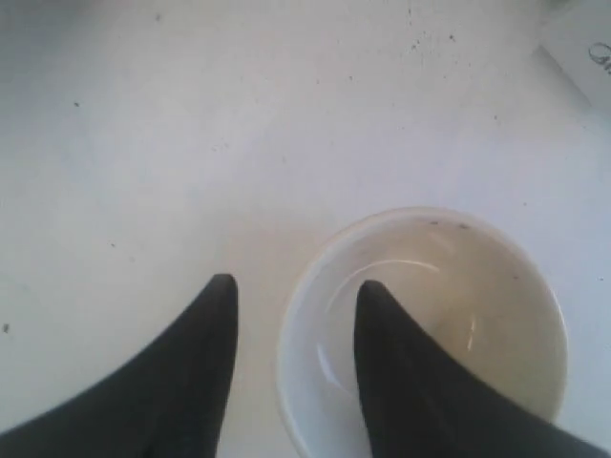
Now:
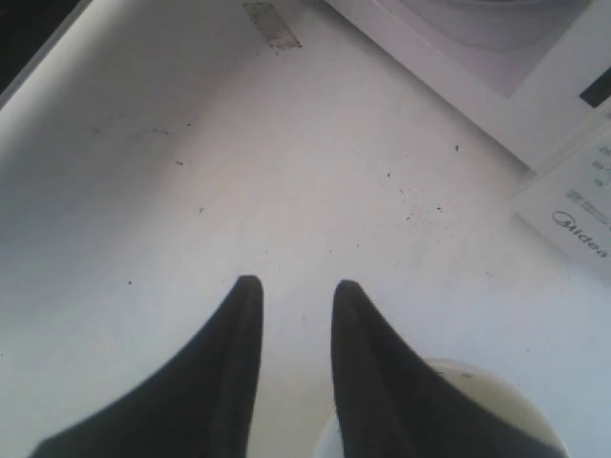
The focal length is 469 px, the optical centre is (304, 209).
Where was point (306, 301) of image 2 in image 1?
[289, 140]
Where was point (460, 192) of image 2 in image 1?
[480, 17]
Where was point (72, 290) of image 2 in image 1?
out of view
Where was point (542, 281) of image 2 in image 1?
[556, 129]
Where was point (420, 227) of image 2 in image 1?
[427, 59]
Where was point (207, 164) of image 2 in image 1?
out of view
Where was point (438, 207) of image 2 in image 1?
[451, 35]
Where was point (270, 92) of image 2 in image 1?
out of view
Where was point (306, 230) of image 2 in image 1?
[292, 56]
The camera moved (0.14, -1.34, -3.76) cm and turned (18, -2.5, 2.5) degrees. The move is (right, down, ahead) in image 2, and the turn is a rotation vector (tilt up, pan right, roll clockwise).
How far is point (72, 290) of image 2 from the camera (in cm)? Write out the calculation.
Match in image 1: out of view, so can't triangulate
Estimated depth ≈ 29.0 cm
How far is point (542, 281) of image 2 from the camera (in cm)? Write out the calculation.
Match in image 1: (556, 129)
Lens distortion: small
With the camera's turn undone = (556, 129) rotated by (-18, 2.5, -2.5) degrees = (580, 266)
Shift in x = 580 - 542 = 38 px
Pixels from centre = 580 - 304 = 276 px
Depth = (focal length · move right - pixels from centre · move ahead) / shift = (469 · 0.14 - 276 · (-3.76)) / 38 = (65.66 - (-1037.76)) / 38 = 1103.42 / 38 = 29.0 cm
